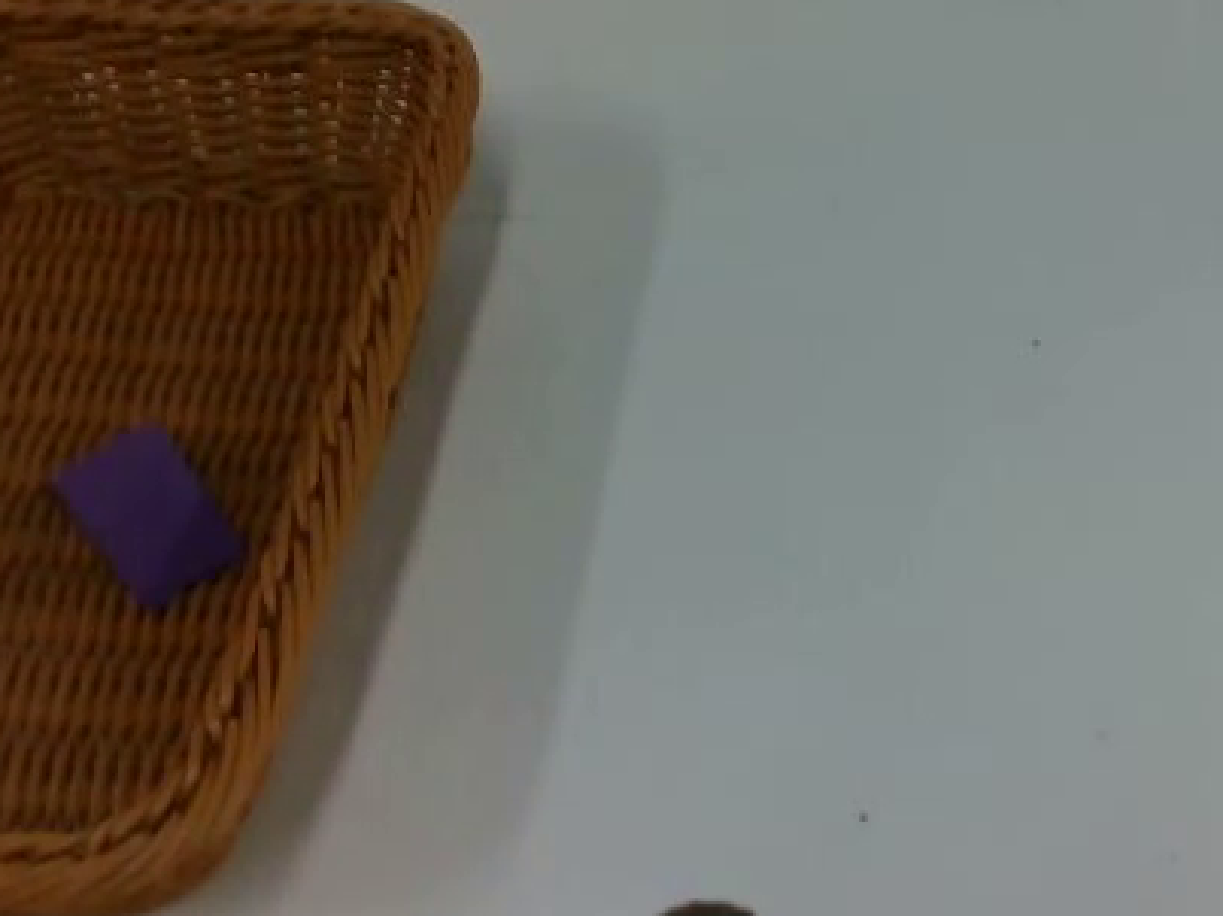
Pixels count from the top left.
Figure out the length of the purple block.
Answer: 4.2 cm.
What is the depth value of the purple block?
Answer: 47.4 cm.
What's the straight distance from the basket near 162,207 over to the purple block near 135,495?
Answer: 15.4 cm.
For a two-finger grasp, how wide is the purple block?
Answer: 3.0 cm.
